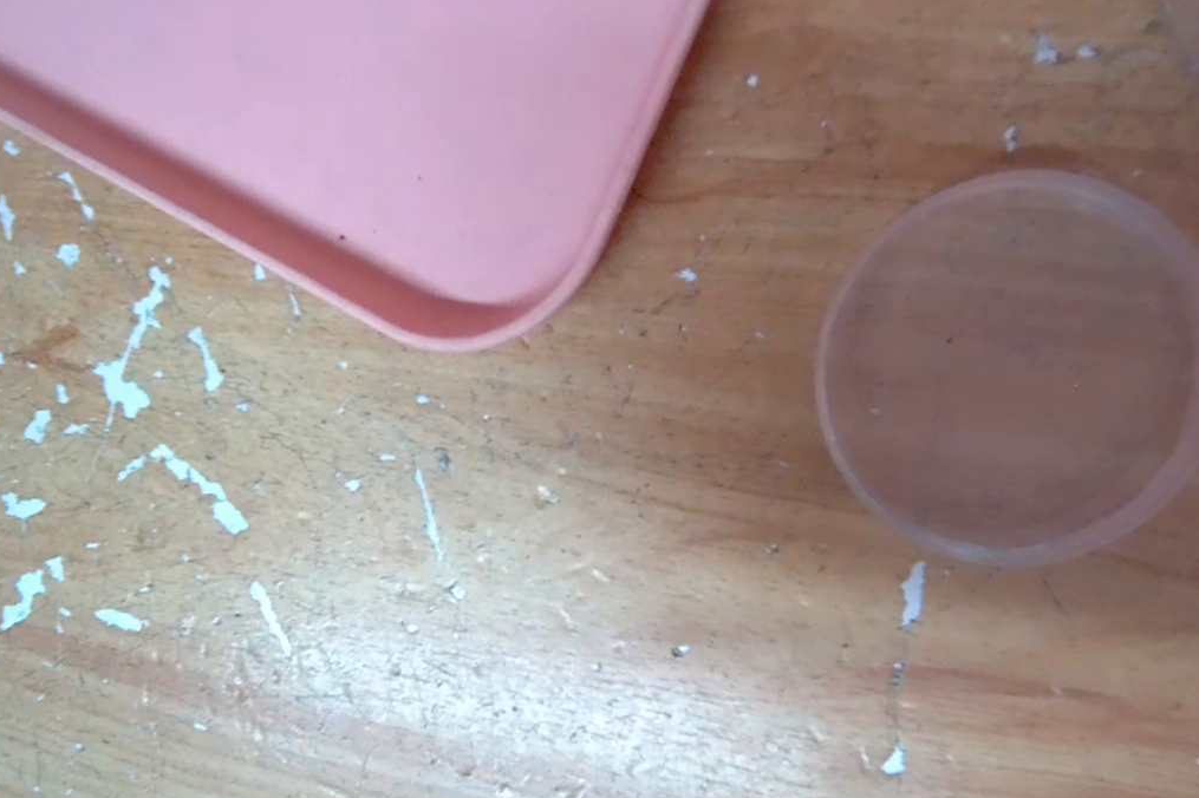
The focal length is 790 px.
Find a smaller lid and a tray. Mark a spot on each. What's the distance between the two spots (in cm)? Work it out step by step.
Smaller lid: pixel (1024, 358), depth ~ 14.4 cm
Tray: pixel (378, 83), depth ~ 17.3 cm
Difference in the image plane ~ 13.7 cm
Depth difference = 17.3 - 14.4 = 2.9 cm
Total distance = sqrt(difference in the image plane**2 + depth difference**2) = sqrt(13.7**2 + 2.9**2) = 14.0 cm
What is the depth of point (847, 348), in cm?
14.8
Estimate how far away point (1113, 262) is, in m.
0.14
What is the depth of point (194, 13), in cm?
18.2
